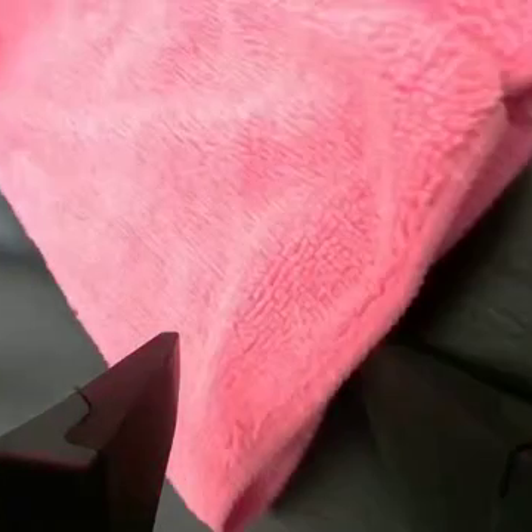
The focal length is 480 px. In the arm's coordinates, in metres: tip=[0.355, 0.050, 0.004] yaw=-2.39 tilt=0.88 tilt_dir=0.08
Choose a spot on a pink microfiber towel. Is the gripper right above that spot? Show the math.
Pink microfiber towel: pixel (247, 152)
Where the gripper would land: (277, 349)
Gap right in the picture: about -0.012 m
Gap up in the picture: about 0.052 m
Picture right, in the arm's axes = (cos(yaw), sin(yaw)) = (cos(-2.39), sin(-2.39)) = (-0.731, -0.683)
Picture up, in the arm's axes = (-sin(yaw), cos(yaw)) = (0.683, -0.731)
Move = gap right * picture right + gap up * picture up = -0.012 * (-0.731, -0.683) + 0.052 * (0.683, -0.731) = (0.044, -0.030) m
New position = tip + move = (0.355, 0.050) + (0.044, -0.030) = (0.399, 0.020) m
Length of the move = sqrt(0.044^2 + (-0.030)^2) = 0.053 m
Lined up (within 0.02 m)? 0.053 >= 0.02, so no
